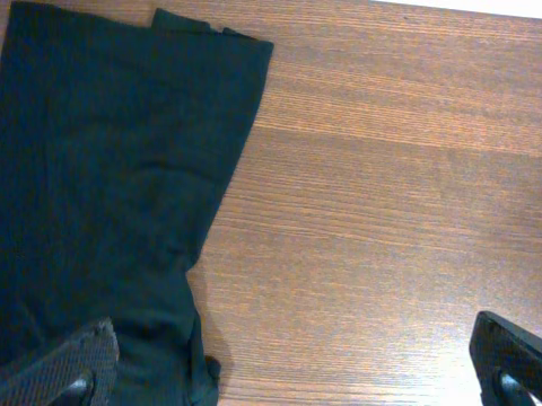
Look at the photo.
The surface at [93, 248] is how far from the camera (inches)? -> 14.3 in
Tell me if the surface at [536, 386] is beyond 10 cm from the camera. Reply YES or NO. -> NO
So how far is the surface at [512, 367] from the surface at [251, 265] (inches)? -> 11.7 in
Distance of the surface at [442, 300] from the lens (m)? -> 0.352 m
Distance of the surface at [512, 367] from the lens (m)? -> 0.075 m
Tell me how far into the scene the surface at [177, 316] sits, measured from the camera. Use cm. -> 35.2 cm
